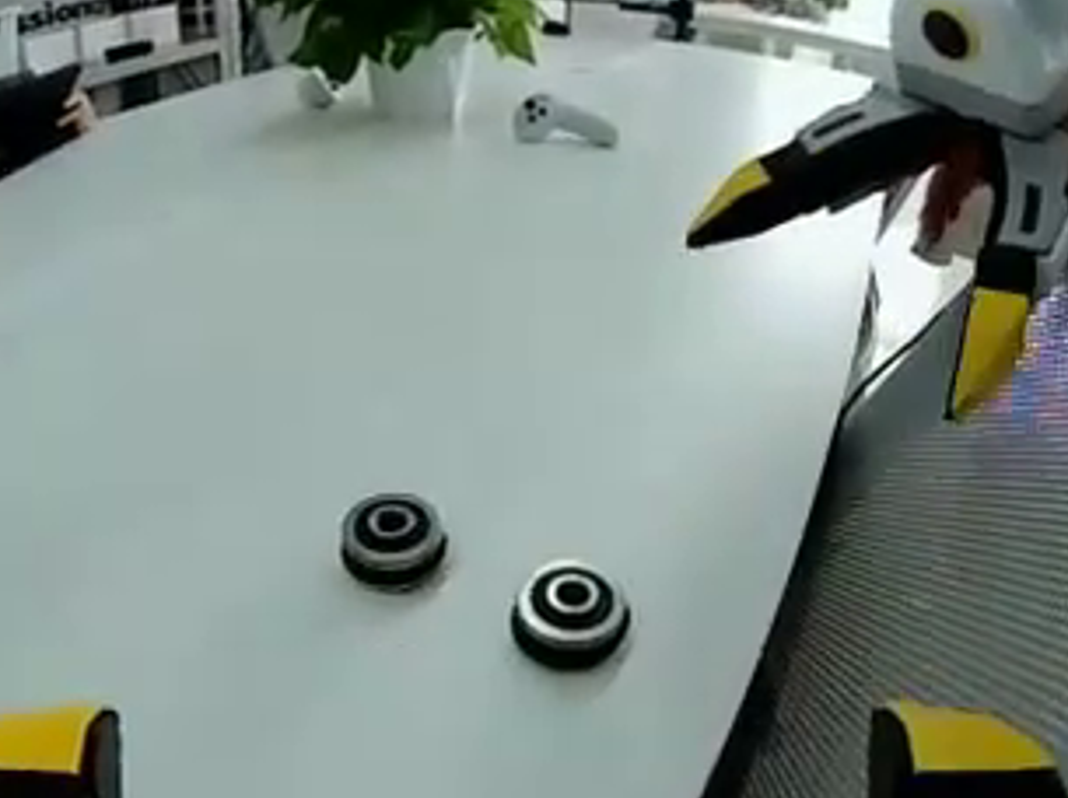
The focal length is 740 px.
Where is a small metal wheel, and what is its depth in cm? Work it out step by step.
Position in the image: (572, 614)
Edge pixels: (531, 657), (608, 580)
Span in pixels = √((608 - 531)² + (657 - 580)²) = 109 px
Real span ≈ 4.2 cm
Distance = focal length × real span / span in pixels = 740 × 4.2 / 109 = 28.5 cm
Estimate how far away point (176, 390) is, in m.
0.408
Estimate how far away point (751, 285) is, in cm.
54.5
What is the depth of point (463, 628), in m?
0.279
